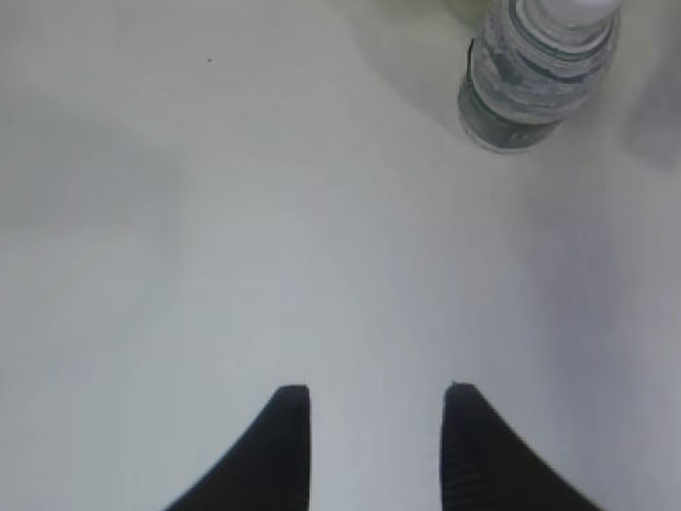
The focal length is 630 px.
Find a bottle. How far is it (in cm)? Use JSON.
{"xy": [541, 52], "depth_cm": 25.1}
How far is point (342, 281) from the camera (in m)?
0.392
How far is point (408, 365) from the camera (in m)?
0.388
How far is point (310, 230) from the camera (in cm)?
39.4
